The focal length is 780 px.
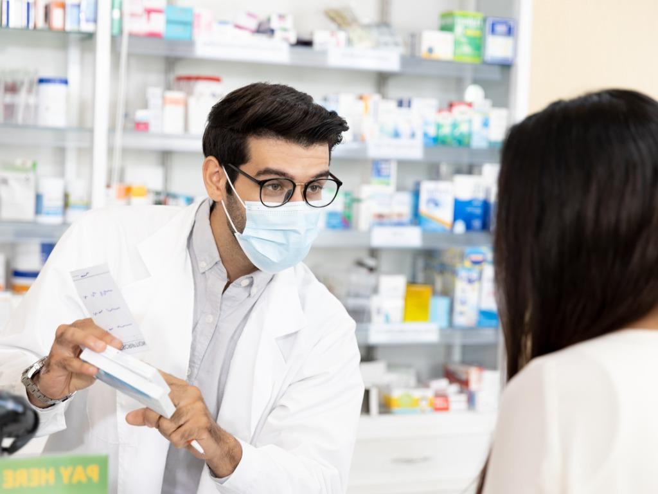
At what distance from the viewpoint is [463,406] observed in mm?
3605

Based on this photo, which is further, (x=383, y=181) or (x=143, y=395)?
(x=383, y=181)

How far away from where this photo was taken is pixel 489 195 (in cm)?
361

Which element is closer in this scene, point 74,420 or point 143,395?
point 143,395

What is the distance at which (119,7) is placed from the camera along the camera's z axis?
3.04 m

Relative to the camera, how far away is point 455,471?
347 cm

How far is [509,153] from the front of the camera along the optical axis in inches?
40.0

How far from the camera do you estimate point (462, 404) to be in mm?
3604

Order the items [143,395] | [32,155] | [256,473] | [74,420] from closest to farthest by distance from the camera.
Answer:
[143,395] → [256,473] → [74,420] → [32,155]

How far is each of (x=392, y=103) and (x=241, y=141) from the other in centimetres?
167

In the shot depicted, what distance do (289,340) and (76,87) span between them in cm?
198

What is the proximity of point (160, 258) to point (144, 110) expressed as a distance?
1.50m

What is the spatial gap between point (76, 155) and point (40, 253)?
481 millimetres

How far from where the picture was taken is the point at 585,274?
934 millimetres

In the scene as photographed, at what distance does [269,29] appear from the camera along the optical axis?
328 cm

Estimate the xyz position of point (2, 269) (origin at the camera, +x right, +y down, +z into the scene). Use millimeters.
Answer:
(-1297, 88, 3107)

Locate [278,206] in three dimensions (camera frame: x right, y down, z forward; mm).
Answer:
(-120, -95, 1859)

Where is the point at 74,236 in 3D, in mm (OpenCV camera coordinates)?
(-603, -25, 1858)

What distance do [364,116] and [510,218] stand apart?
2.44m

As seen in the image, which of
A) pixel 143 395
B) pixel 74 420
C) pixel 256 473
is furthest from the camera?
pixel 74 420

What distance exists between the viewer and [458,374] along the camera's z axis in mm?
3717

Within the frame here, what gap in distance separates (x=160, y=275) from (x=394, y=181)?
6.27ft

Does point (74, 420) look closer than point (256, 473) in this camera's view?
No
